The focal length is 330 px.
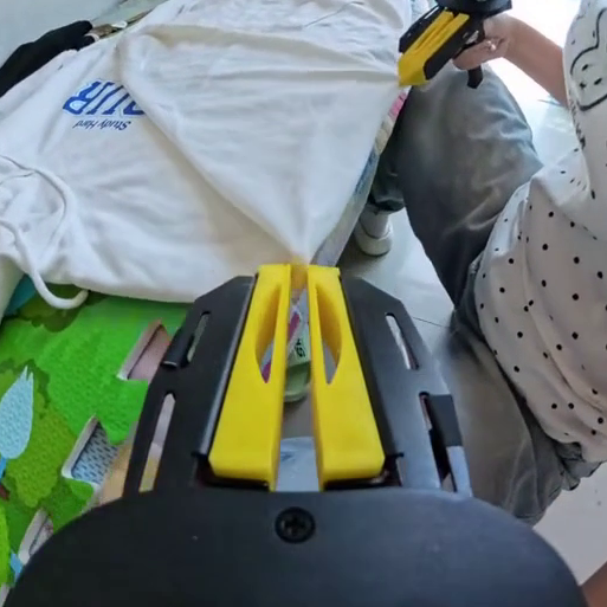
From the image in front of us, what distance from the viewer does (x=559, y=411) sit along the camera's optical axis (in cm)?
26.4

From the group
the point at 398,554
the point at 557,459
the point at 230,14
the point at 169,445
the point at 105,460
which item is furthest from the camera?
the point at 230,14

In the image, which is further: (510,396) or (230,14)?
(230,14)

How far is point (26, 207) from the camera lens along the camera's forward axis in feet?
0.827

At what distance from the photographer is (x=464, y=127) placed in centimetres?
42.9

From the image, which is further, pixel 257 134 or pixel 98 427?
pixel 257 134

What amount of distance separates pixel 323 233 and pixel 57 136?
1.258ft

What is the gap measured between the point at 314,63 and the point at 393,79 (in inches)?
3.97

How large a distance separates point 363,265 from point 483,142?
1.899 ft

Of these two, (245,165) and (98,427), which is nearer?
(98,427)

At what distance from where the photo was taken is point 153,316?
228 millimetres

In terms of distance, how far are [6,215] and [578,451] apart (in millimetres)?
615

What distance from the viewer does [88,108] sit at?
0.359m

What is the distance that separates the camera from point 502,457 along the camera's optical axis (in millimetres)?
284

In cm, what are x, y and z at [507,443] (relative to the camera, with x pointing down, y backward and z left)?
(14.6, -28.7, -20.3)

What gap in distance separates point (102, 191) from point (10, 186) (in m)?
0.122

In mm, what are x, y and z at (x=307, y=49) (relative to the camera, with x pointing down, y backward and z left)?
(-328, -353, -4)

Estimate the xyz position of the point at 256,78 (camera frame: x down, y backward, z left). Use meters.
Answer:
(-0.265, -0.336, 0.058)

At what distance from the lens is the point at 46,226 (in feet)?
0.792

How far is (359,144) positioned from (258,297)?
10.40 inches

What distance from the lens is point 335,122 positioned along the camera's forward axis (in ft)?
1.014

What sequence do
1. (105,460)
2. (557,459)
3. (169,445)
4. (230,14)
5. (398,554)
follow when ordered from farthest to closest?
1. (230,14)
2. (557,459)
3. (105,460)
4. (169,445)
5. (398,554)

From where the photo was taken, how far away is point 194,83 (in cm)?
34.3
